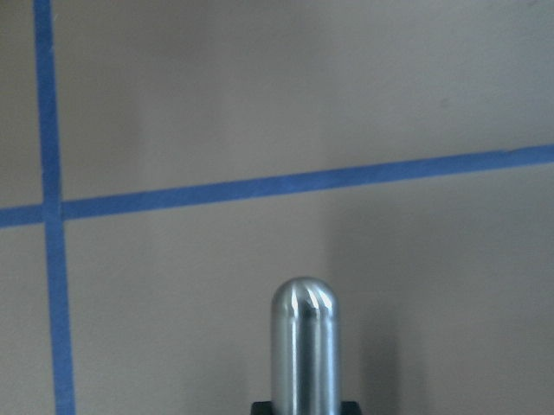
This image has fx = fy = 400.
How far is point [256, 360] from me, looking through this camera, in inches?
7.8 in.
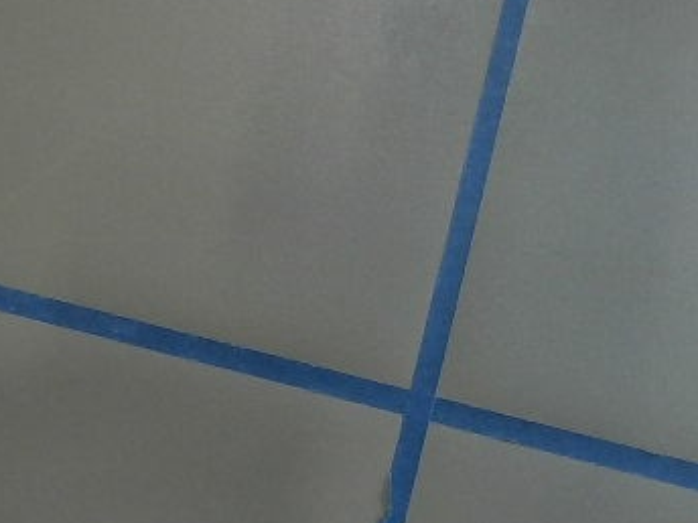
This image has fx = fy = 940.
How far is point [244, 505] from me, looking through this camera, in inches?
14.4 in.
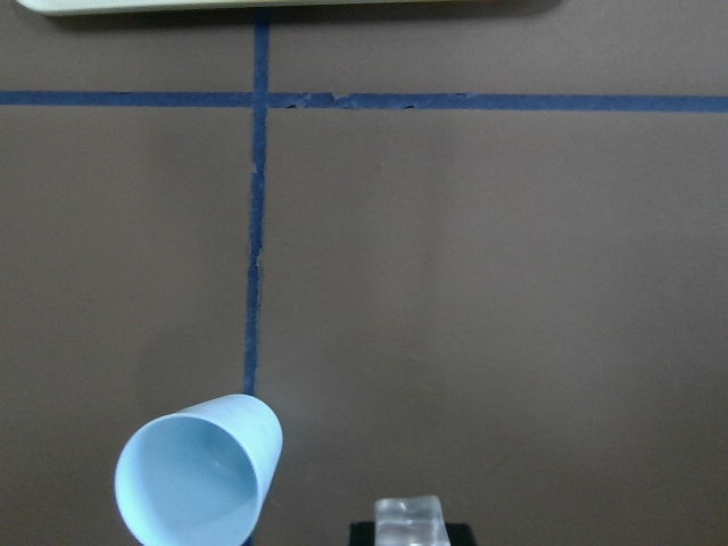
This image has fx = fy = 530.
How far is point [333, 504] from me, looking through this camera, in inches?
13.6 in.
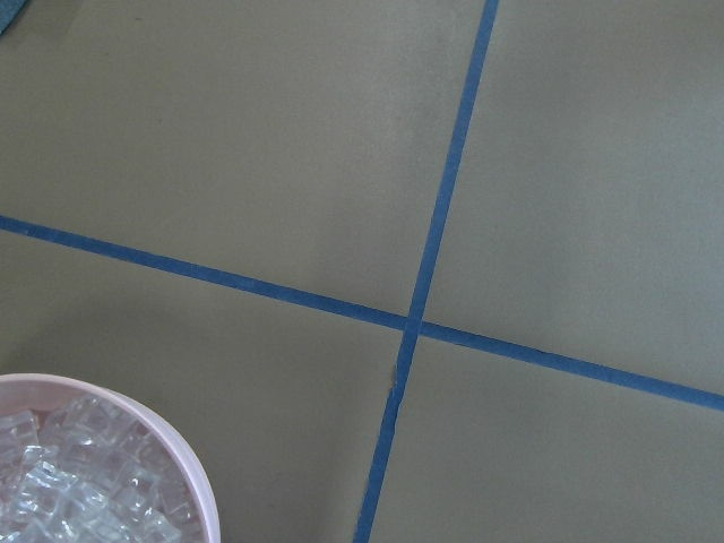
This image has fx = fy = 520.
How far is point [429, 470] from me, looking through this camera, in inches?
13.8 in.
